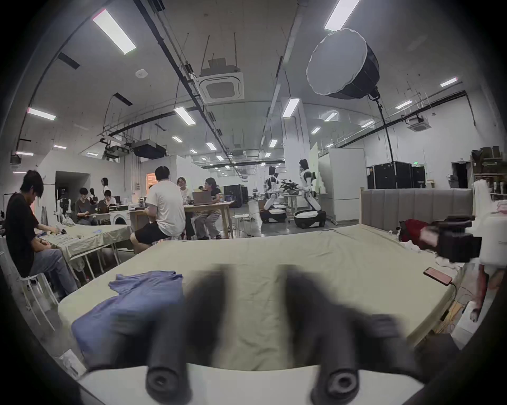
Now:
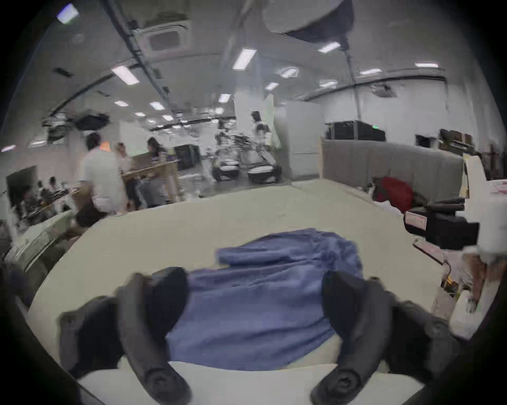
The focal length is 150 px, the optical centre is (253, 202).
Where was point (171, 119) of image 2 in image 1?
[223, 159]
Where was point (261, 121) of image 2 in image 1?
[309, 169]
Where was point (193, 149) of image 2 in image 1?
[242, 190]
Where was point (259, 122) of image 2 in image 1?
[307, 170]
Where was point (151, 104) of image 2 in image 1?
[206, 143]
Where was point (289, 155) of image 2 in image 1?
[333, 201]
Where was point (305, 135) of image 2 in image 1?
[348, 181]
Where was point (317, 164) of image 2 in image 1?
[358, 210]
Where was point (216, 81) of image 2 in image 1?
[265, 127]
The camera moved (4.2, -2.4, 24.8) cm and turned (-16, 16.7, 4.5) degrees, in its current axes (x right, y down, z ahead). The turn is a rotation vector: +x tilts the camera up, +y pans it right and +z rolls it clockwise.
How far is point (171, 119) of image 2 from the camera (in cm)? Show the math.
Match in image 1: (223, 159)
Lens distortion: too large to triangulate
Depth by eye ~ 620.7 cm
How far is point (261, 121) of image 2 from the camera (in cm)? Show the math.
Match in image 1: (309, 169)
Lens distortion: too large to triangulate
Depth by eye ~ 277.7 cm
